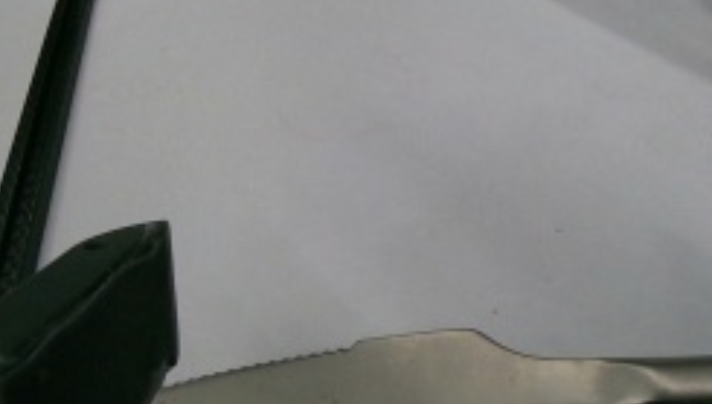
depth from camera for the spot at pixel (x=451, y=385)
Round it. Around 13 cm
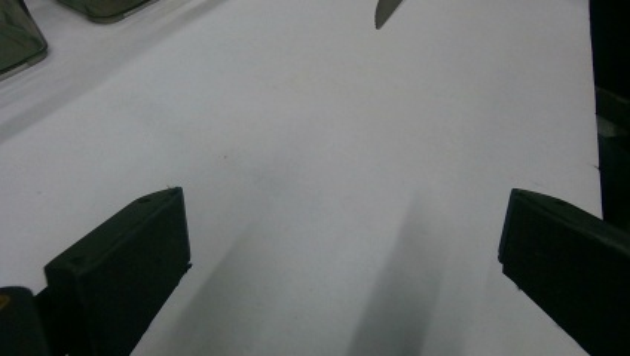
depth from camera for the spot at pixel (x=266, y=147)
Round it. Around 15 cm
